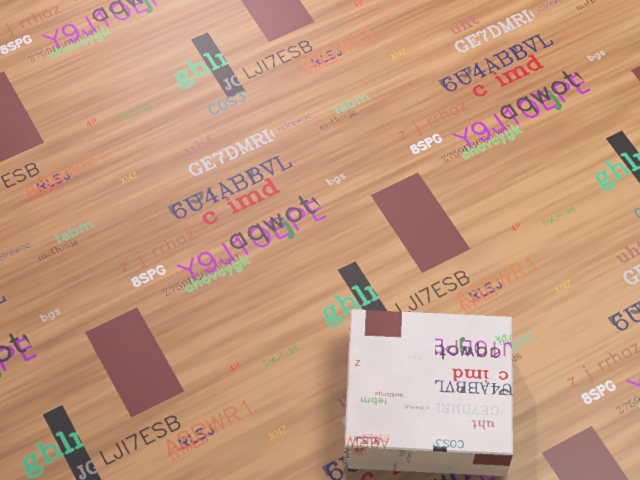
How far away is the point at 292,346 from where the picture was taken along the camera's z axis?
0.844 meters

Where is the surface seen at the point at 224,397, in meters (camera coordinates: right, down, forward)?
(-0.048, 0.079, 0.830)

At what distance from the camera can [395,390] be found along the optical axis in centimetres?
80.1

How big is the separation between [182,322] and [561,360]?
0.195 meters

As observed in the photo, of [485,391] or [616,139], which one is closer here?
[485,391]

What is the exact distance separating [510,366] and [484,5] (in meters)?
0.243

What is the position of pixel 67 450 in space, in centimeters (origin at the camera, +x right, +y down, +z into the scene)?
(-12.5, 10.4, 81.6)

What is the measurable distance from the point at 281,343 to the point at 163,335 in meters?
0.061

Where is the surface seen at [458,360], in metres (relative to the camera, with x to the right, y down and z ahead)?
(0.068, 0.059, 0.809)

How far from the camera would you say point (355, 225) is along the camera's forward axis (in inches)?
34.61

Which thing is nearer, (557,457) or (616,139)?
(557,457)

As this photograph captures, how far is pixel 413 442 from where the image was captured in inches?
31.01

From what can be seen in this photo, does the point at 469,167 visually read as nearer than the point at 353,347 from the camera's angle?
No

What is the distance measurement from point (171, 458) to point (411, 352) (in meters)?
0.129

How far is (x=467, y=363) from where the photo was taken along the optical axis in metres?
0.808

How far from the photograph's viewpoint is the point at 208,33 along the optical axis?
0.939m

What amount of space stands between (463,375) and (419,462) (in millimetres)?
47

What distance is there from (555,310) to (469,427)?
9.7 cm

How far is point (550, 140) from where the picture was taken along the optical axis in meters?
0.906

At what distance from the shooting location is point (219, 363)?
0.839 metres

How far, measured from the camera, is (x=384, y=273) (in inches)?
34.06
